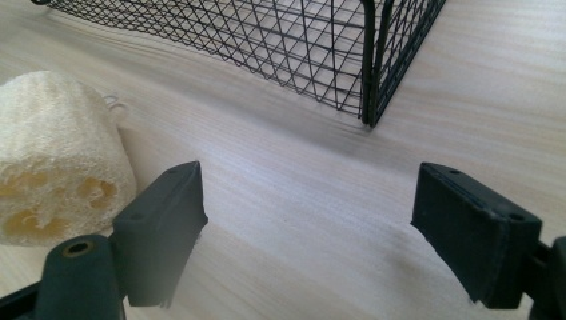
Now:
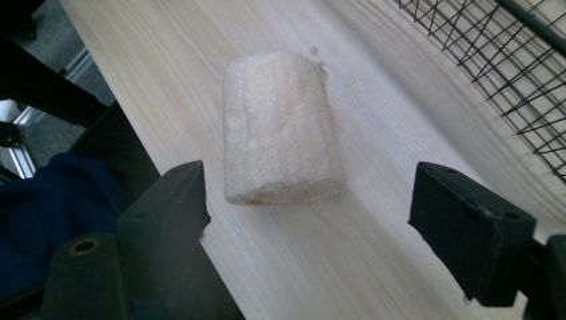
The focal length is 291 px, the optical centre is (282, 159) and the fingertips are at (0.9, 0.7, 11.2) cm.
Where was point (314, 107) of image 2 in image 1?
[68, 103]
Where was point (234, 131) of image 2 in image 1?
out of view
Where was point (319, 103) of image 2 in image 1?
[77, 101]
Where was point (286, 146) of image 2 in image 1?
[18, 131]
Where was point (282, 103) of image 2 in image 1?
[24, 103]
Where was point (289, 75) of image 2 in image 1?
[37, 84]
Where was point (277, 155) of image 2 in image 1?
[3, 139]
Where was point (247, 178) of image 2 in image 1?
out of view
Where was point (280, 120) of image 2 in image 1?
[19, 115]
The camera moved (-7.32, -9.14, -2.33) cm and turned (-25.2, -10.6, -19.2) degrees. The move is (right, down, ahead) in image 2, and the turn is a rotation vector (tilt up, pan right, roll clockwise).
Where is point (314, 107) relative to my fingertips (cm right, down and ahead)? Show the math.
Same point in image 1: (68, 103)
Lens distortion: small
Without the rotation = (68, 103) rotated by (25.2, 10.6, 19.2) degrees = (155, -109)
Shift in y = -109 - 107 = -216 px
Pixels from centre = -109 - 159 = -268 px
Depth = (focal length * move down - pixels from centre * move ahead) / shift = (291 * (-9.14) - (-268) * (-2.33)) / (-216) = (-2659.74 - 624.44) / (-216) = -3284.18 / (-216) = 15.2 cm
Right of the camera = (x - centre x) * depth / focal length = (314 - 282) * 15.2 / 291 = 1.7 cm
Down from the camera = (y - centre y) * depth / focal length = (107 - 159) * 15.2 / 291 = -2.7 cm
Offset = (right, down, depth) - fingertips = (1.7, -2.7, 15.2) - (0.9, 0.7, 11.2) = (0.8, -3.4, 4.0) cm
Between the fingers? no
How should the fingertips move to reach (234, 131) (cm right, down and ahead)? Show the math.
Same point in image 1: out of view, so can't triangulate
Depth: about 15.3 cm
Right of the camera = (x - centre x) * depth / focal length = (234 - 282) * 15.3 / 291 = -2.5 cm
Down from the camera = (y - centre y) * depth / focal length = (131 - 159) * 15.3 / 291 = -1.5 cm
Offset = (right, down, depth) - fingertips = (-2.5, -1.5, 15.3) - (0.9, 0.7, 11.2) = (-3.4, -2.2, 4.1) cm
Between the fingers? no
